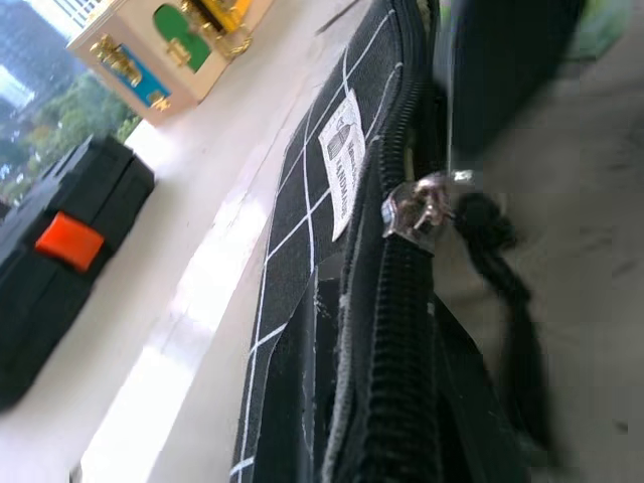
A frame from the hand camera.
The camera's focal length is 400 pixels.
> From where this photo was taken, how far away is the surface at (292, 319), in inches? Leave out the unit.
2.8
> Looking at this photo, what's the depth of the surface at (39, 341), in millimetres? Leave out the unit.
253
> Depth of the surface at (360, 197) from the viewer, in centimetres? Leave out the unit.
6.7
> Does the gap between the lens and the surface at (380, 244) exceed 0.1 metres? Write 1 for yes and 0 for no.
0
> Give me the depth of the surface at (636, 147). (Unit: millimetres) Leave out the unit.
115
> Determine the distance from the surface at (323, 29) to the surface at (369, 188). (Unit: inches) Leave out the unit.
12.8
